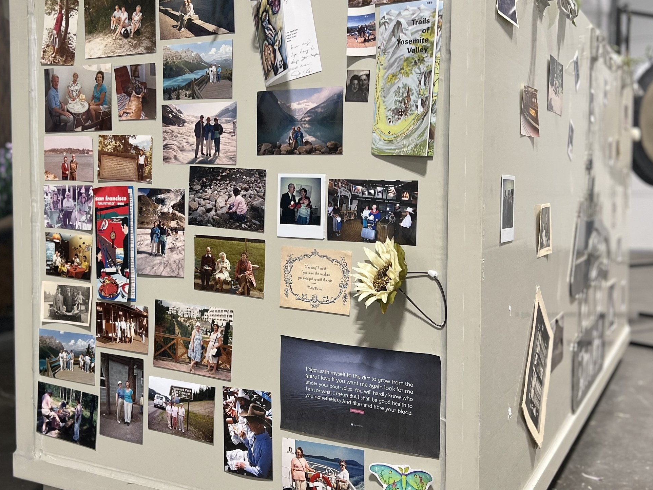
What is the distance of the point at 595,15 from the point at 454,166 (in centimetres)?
540

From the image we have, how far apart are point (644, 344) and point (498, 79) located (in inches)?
122

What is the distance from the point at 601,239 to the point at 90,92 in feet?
6.62

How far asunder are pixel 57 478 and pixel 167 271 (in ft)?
2.16

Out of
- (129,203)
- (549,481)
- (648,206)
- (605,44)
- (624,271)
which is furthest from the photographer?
(648,206)

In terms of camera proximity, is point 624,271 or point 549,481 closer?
point 549,481

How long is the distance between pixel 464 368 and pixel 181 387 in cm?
65

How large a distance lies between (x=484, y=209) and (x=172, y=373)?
795 mm

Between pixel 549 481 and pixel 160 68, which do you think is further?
pixel 549 481

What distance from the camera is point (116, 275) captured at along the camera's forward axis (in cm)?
162

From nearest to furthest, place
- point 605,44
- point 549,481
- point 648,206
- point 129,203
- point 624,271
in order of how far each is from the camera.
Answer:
point 129,203 → point 549,481 → point 605,44 → point 624,271 → point 648,206

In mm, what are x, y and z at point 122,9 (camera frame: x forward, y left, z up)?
(1571, 484, 559)

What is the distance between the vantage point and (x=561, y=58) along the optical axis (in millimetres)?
1920

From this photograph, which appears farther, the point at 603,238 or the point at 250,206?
the point at 603,238

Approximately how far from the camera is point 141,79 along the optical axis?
1.56 m

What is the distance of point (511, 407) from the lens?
1.60m

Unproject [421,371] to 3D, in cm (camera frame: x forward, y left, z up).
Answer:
(137, -18, -25)

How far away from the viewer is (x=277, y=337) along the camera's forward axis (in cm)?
148

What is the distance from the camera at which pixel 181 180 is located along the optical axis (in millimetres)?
1537

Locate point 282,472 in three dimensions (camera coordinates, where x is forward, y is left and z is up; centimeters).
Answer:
(150, 10, -49)

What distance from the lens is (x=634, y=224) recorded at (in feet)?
30.2

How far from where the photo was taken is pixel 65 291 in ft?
5.55

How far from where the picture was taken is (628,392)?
10.4 feet
